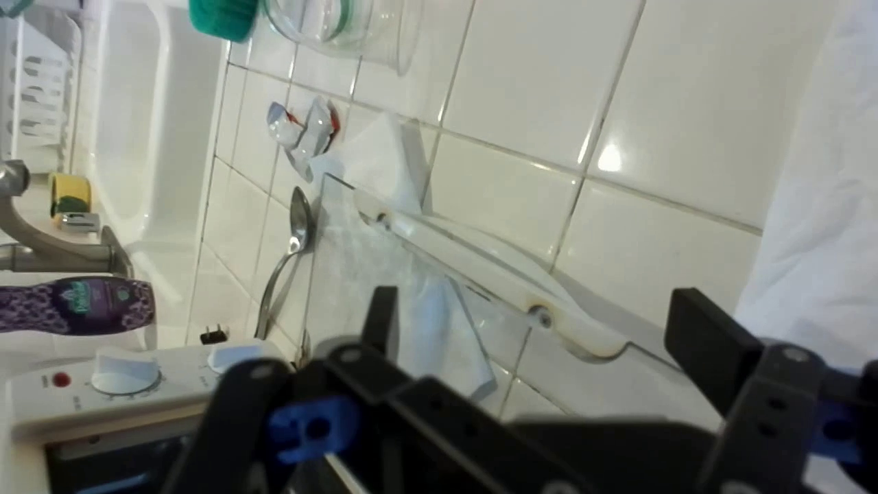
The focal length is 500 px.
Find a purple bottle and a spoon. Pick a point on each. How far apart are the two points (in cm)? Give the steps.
Purple bottle: pixel (86, 306), depth ≈ 73.9 cm
Spoon: pixel (300, 210), depth ≈ 43.2 cm
Difference across the image ≈ 41.6 cm
Depth difference = 73.9 − 43.2 = 30.7 cm
Total distance = √(difference across the image² + depth difference²) = √(41.6² + 30.7²) = 51.7 cm
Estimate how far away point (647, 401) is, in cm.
22.7
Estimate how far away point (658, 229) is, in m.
0.23
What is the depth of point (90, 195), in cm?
122.0
